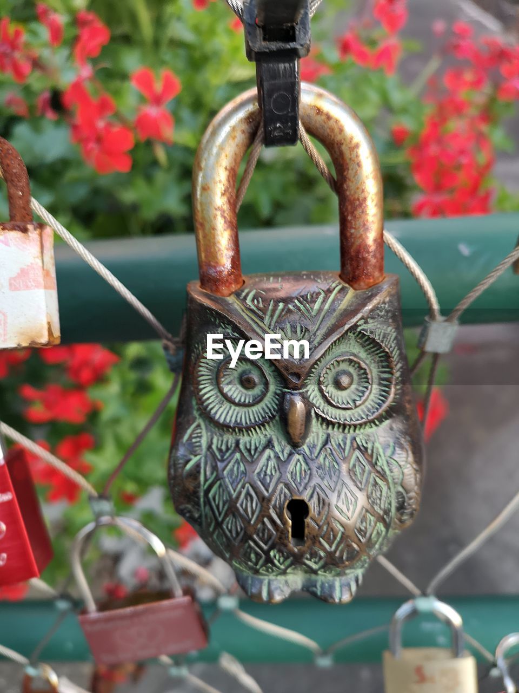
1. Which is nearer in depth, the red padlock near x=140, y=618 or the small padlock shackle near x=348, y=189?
The small padlock shackle.
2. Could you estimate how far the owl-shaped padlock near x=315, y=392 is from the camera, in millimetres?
196 mm.
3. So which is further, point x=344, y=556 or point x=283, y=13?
Point x=344, y=556.
